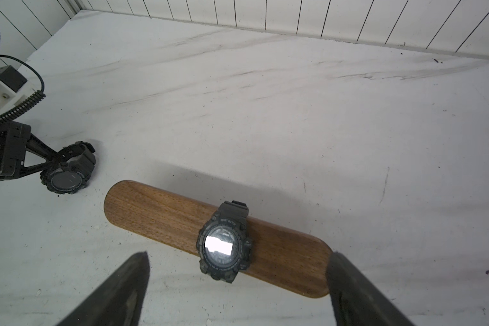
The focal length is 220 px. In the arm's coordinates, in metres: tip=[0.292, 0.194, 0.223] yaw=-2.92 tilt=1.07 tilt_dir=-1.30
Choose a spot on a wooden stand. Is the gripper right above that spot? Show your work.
Wooden stand: at (155, 213)
Spot straight below the gripper: (254, 288)
Error right in the image ~ -0.103 m
Error up in the image ~ 0.061 m
Image right, in the arm's axes = (cos(yaw), sin(yaw)) = (cos(-2.92), sin(-2.92)) = (-0.976, -0.220)
Image up, in the arm's axes = (-sin(yaw), cos(yaw)) = (0.220, -0.976)
Move = error right * image right + error up * image up = -0.103 * (-0.976, -0.220) + 0.061 * (0.220, -0.976) = (0.114, -0.037) m
Target = tip + move = (0.292, 0.194) + (0.114, -0.037) = (0.406, 0.157) m
Length of the move = sqrt(0.114**2 + (-0.037)**2) = 0.120 m
Lined up (within 0.02 m)? 0.120 >= 0.02, so no
